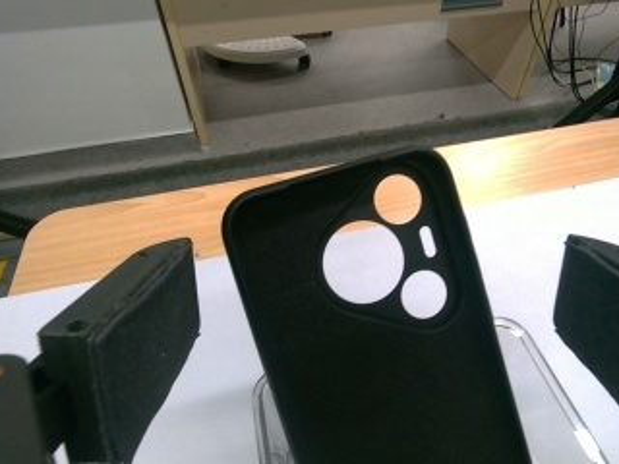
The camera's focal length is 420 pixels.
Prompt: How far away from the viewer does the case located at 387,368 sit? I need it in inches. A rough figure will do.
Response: Somewhere near 6 in.

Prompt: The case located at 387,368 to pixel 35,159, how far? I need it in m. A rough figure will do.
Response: ~1.57 m

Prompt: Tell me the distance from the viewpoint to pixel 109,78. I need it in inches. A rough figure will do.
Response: Roughly 46 in.

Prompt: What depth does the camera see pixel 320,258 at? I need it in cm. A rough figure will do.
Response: 14 cm or so.

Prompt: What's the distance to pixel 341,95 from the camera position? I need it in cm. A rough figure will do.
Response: Estimated at 161 cm.

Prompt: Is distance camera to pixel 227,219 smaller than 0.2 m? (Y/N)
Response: Y

